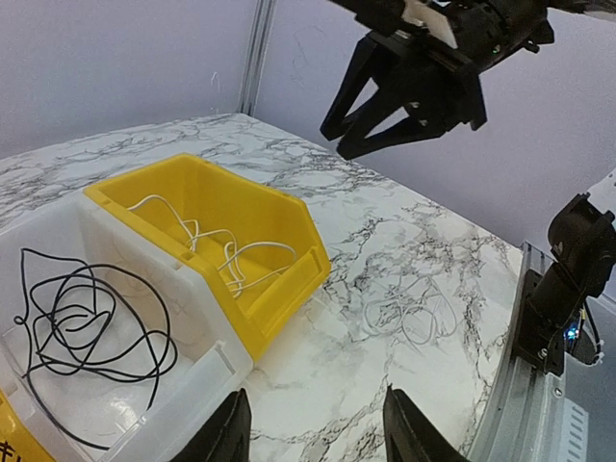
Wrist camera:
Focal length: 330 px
### how far away is the surface at (364, 423) from the surface at (375, 224)
Round it.
0.28 m

### Check whether the distance from the camera to the surface at (280, 340) exceeds 0.4 m.
no

### What's the depth to the surface at (539, 109)? Round it.
0.42 m

### Tell me the distance from the viewpoint to the surface at (375, 224). Round it.
0.42 m

### Looking at this photo, is the surface at (562, 160) or the surface at (410, 144) farther from where the picture was taken?
the surface at (410, 144)

### Find the depth of the surface at (403, 311). Round it.
0.30 m

### Distance between the surface at (403, 311) and the surface at (410, 144) please
Round it.
0.40 m

### Tell me how far into the scene the surface at (364, 423) sits, measured from the camera. Round it.
0.19 m

